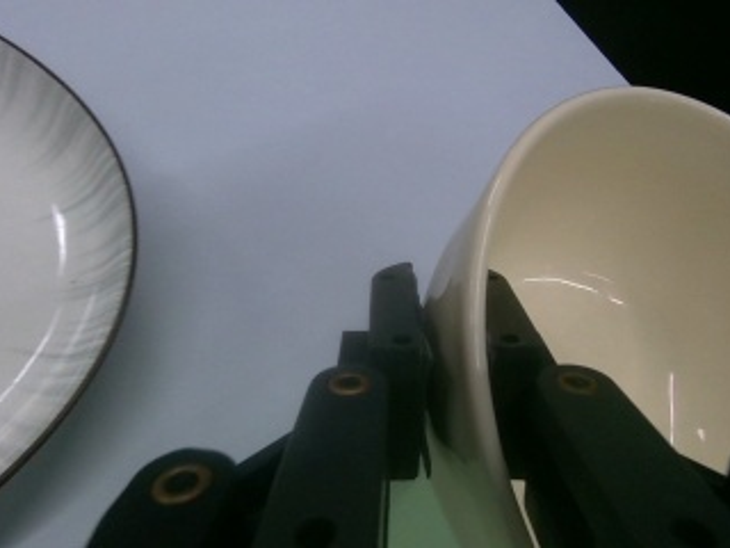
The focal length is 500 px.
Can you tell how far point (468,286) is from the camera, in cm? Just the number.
7.5

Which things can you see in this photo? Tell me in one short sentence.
I can see a cream bowl, part of a white dish with a dark rim, and black gripper fingers.

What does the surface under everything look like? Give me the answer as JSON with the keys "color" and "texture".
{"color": "pale bluish white", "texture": "smooth and plain"}

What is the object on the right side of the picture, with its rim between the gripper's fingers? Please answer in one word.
Bowl

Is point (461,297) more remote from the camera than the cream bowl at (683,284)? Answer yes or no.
no

